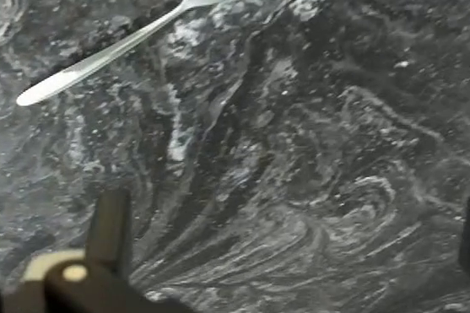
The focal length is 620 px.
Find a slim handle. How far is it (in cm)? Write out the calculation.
Location: (68, 77)
Edges: (18, 104), (175, 18)
Apparent size = sqrt((175 - 18)^2 + (104 - 18)^2) = 179 px
Actual size ≈ 11.7 cm
Depth = focal length * actual size / apparent size = 620 * 11.7 / 179 = 40.5 cm
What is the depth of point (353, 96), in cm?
41.9
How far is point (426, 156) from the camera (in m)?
0.459
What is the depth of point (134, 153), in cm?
44.1
